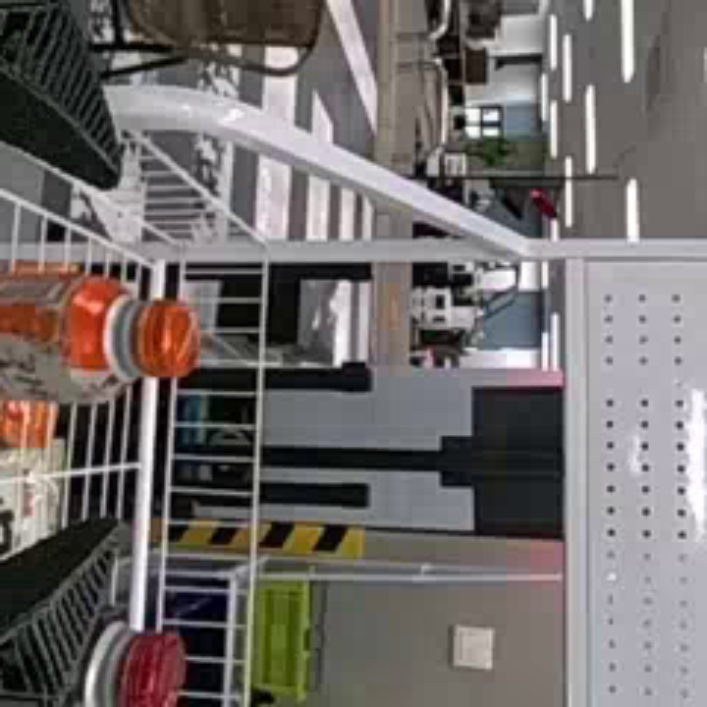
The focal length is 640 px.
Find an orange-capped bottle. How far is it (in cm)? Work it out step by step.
Pixel: (45, 334)
Edge pixels: (51, 275), (51, 399)
Span in pixels = 399 - 275 = 124 px
Actual span ≈ 5.8 cm
Depth = focal length · actual span / span in pixels = 640 · 5.8 / 124 = 29.9 cm
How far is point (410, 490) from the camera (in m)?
2.059
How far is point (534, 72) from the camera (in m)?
9.783
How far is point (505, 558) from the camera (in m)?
2.057
